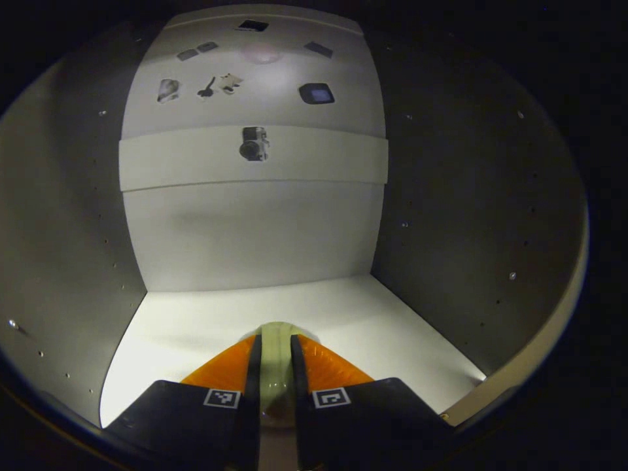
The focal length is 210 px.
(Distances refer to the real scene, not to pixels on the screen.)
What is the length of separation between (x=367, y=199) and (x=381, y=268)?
12.3 cm

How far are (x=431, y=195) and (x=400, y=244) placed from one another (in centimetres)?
9.2

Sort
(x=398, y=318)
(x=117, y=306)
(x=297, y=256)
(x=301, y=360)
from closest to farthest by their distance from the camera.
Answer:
1. (x=301, y=360)
2. (x=117, y=306)
3. (x=398, y=318)
4. (x=297, y=256)

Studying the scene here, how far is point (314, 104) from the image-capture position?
0.712ft

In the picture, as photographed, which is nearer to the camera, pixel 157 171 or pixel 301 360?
pixel 301 360

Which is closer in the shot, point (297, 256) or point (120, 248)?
point (120, 248)

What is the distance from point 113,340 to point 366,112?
437 mm

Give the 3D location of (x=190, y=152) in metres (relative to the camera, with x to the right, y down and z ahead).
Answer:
(-0.133, -0.108, 0.186)

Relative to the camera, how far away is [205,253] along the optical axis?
0.772 feet

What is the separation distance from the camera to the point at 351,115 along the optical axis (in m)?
0.237

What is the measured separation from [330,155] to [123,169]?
257mm

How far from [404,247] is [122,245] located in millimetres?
358

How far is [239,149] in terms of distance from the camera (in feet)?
0.670

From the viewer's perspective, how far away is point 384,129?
0.259 meters

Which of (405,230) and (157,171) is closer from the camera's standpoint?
(157,171)

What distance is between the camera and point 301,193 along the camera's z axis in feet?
0.810

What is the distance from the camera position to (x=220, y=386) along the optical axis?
0.060m

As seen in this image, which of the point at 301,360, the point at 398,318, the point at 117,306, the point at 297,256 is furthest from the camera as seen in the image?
the point at 297,256

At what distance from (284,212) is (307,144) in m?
0.098

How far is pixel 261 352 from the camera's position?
102 mm

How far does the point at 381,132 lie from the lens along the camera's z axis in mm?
258

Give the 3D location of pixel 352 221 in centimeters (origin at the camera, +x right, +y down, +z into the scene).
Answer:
(5.5, -2.2, 28.7)

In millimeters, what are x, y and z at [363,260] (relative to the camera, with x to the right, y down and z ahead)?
(80, 45, 325)
